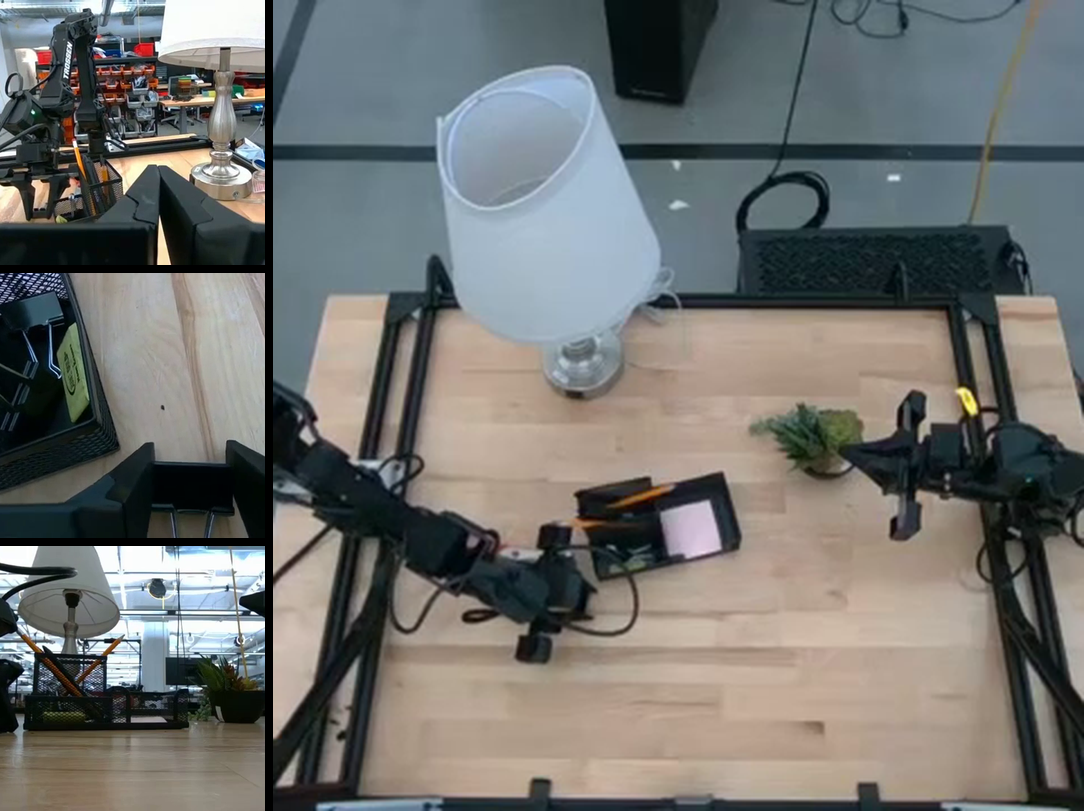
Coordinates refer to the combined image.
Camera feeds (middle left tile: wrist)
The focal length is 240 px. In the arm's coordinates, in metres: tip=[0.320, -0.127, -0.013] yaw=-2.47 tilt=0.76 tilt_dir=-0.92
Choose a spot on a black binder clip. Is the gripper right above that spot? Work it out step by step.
Black binder clip: at (192, 489)
Where the gripper would land: (187, 450)
Gap right in the image ≈ 0.001 m
Gap up in the image ≈ -0.018 m
Image right, in the arm's axes = (cos(yaw), sin(yaw)) = (cos(-2.47), sin(-2.47)) = (-0.783, -0.622)
Image up, in the arm's axes = (-sin(yaw), cos(yaw)) = (0.622, -0.783)
Move = gap right × image right + gap up × image up = 0.001 × (-0.783, -0.622) + (-0.018) × (0.622, -0.783) = (-0.012, 0.013) m
New position = tip + move = (0.320, -0.127) + (-0.012, 0.013) = (0.308, -0.114) m
Length of the move = √((-0.012)² + 0.013²) = 0.018 m
Lined up (within 0.02 m)? 0.018 < 0.02, so yes
